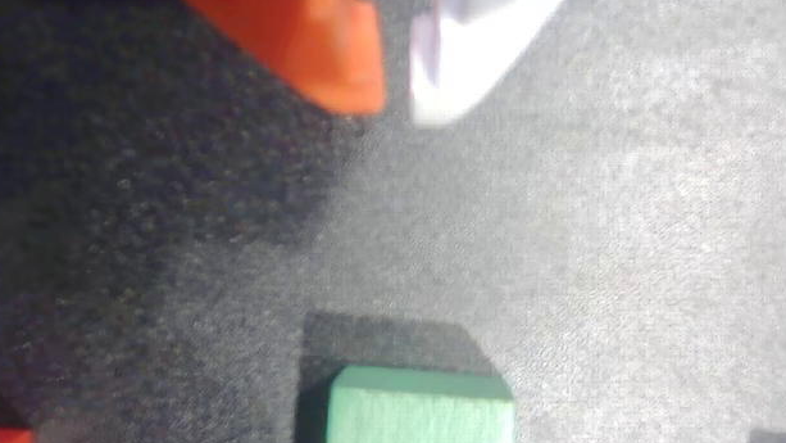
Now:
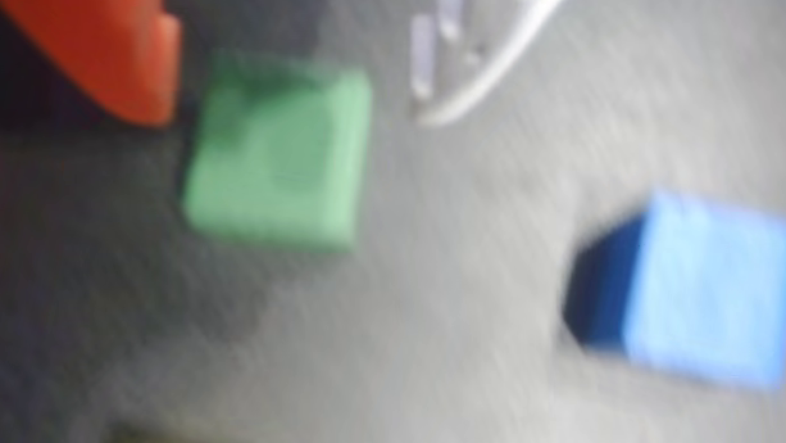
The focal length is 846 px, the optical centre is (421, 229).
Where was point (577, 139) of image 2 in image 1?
[689, 417]
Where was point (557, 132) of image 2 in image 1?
[672, 412]
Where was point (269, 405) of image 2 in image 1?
out of view
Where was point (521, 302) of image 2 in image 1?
out of view
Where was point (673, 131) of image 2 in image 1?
[771, 405]
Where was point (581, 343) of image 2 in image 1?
out of view
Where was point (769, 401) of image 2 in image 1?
out of view
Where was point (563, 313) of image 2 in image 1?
out of view
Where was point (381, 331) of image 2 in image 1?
out of view
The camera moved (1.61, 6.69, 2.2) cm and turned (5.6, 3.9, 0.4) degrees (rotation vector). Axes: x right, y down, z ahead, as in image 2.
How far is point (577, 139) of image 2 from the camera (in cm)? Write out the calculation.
Match in image 1: (689, 417)
Lens distortion: small
Without the rotation = (689, 417) rotated by (-5.6, -3.9, -0.4) degrees = (635, 500)
Shift in y = 500 - 139 = 361 px
Pixels from centre = 500 - 229 = 271 px
Depth = (focal length × move down - pixels from centre × move ahead) / shift = (846 × 6.69 - 271 × 2.2) / 361 = (5659.74 - 596.2) / 361 = 5063.54 / 361 = 14.0 cm
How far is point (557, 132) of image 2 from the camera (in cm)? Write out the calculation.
Match in image 1: (672, 412)
Lens distortion: small
Without the rotation = (672, 412) rotated by (-5.6, -3.9, -0.4) degrees = (618, 495)
Shift in y = 495 - 132 = 363 px
Pixels from centre = 495 - 229 = 266 px
Depth = (focal length × move down - pixels from centre × move ahead) / shift = (846 × 6.69 - 266 × 2.2) / 363 = (5659.74 - 585.2) / 363 = 5074.54 / 363 = 14.0 cm
